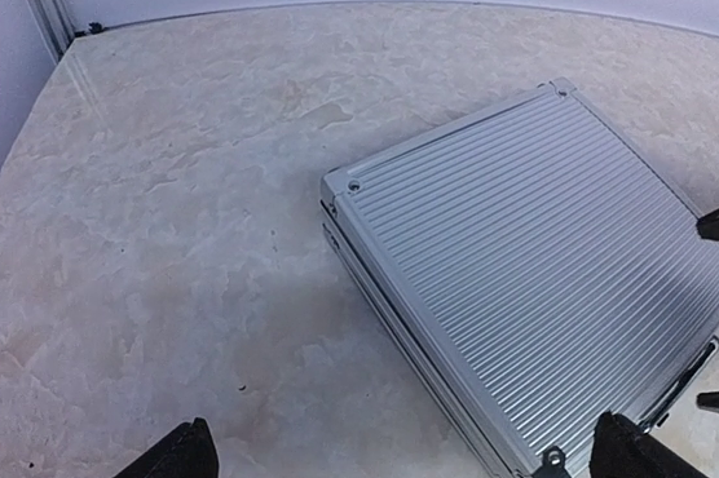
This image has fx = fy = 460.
the handle near 684,379 left/right from fingers	right 156 millimetres
the handle near 684,379 distance from lens	204 millimetres
